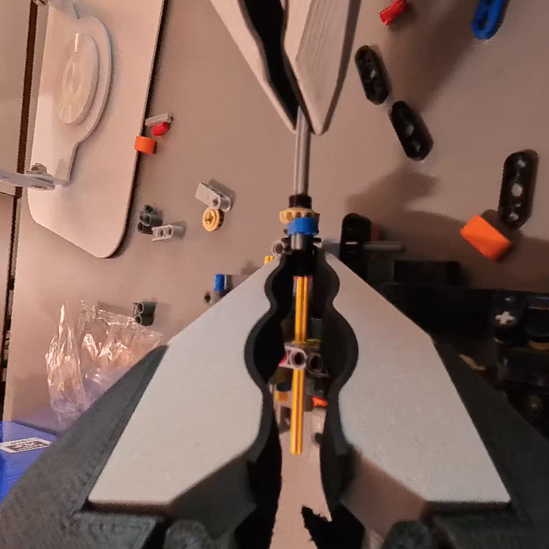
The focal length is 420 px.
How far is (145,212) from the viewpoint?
25.9 centimetres

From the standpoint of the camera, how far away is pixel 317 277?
0.414 ft

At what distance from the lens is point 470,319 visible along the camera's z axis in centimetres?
11.7

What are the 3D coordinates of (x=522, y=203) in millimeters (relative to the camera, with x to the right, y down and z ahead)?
(77, -21, 126)

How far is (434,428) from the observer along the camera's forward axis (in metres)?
0.071

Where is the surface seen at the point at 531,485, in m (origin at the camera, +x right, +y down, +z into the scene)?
(0.041, 0.033, 0.060)

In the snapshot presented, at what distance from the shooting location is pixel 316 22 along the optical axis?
0.112 m

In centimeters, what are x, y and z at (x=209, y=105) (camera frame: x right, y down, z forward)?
(-3.2, -8.8, 23.6)

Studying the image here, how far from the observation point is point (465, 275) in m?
0.139

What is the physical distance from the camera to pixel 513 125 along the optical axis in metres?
0.132

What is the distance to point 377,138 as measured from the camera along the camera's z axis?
165mm

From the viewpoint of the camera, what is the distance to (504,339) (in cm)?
9.8
